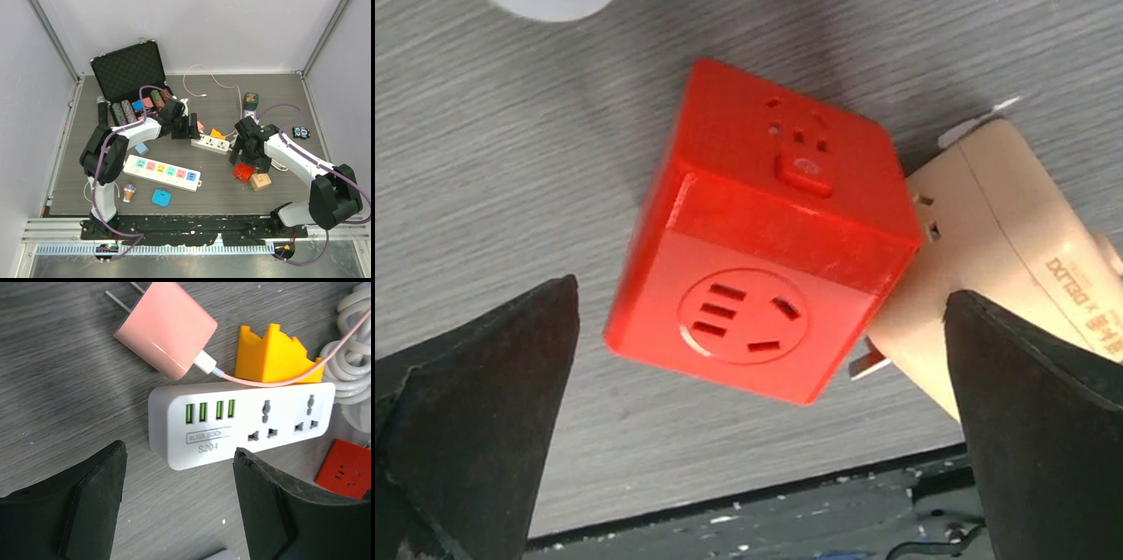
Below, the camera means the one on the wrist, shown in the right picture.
Q: Is the red cube located at (763, 245) less than 4.2 cm away from the gripper tips or not? Answer yes or no.
A: yes
